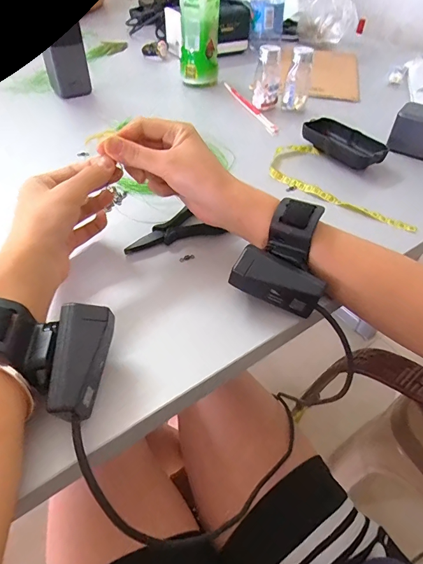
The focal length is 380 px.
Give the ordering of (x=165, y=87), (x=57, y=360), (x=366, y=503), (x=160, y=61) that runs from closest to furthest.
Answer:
(x=57, y=360), (x=165, y=87), (x=160, y=61), (x=366, y=503)

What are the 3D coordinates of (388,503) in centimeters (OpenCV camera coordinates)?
(39.2, 49.1, 83.7)

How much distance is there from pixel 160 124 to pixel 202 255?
0.120 metres

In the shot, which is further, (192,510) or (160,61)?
(160,61)

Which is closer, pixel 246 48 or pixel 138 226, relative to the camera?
pixel 138 226

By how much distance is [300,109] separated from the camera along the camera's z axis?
57.2 centimetres

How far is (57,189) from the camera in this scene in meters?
0.282

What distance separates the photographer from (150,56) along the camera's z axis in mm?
735

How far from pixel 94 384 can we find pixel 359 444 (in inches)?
23.91

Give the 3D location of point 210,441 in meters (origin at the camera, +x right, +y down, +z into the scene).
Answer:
(-0.001, 0.203, 0.482)

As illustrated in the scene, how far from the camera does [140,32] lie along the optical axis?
82.8 centimetres

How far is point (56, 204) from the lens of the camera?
0.274 m

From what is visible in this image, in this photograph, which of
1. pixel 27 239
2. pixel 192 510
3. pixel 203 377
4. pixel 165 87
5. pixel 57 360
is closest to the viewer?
pixel 57 360

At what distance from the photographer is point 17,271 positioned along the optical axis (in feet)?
0.806

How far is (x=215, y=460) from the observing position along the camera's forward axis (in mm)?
468

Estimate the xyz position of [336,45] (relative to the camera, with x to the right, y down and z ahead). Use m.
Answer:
(0.243, -0.459, 0.735)

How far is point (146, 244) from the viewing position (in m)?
0.358

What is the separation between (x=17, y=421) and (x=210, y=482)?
1.030ft

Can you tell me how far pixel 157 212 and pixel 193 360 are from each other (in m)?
0.173

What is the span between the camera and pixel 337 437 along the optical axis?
3.102 feet

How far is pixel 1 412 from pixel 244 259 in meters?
0.188

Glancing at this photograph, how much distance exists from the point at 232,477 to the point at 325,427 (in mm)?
600

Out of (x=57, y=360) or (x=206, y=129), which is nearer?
(x=57, y=360)
